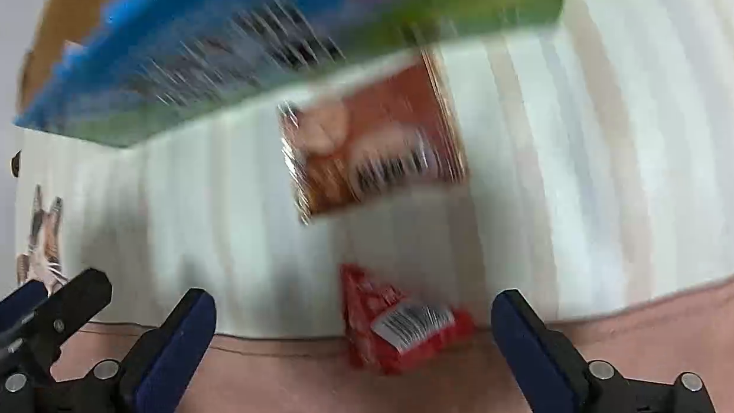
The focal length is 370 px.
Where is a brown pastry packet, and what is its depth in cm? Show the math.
Pixel: (376, 140)
Edge pixels: (357, 90), (384, 193)
Apparent span = √((384 − 357)² + (193 − 90)²) = 106 px
Actual span ≈ 5.3 cm
Distance = focal length × actual span / apparent span = 370 × 5.3 / 106 = 18.5 cm
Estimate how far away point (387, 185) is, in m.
0.17
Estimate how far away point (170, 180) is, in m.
0.23
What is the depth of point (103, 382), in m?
0.06
